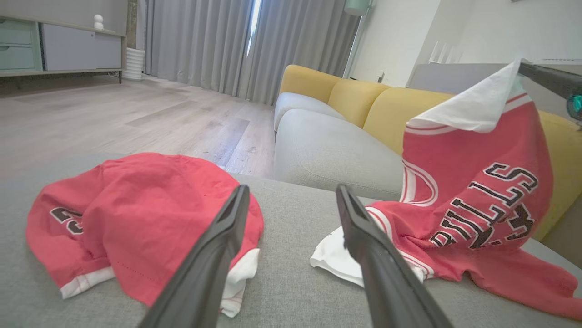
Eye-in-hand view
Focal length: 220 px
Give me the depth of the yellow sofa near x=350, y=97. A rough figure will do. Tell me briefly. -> About 2.0 meters from the camera.
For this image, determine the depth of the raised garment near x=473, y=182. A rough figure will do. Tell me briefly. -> Around 0.3 meters.
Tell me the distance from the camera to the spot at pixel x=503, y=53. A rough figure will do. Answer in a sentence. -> It's 1.3 meters away.
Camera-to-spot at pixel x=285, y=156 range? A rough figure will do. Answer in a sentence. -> The depth is 0.8 meters.
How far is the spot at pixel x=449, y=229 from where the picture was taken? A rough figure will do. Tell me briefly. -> Close to 0.3 meters.
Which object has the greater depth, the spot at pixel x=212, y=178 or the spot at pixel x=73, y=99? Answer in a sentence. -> The spot at pixel x=73, y=99 is deeper.
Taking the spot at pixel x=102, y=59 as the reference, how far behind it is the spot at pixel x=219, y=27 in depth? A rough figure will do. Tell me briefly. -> About 1.1 meters further away.
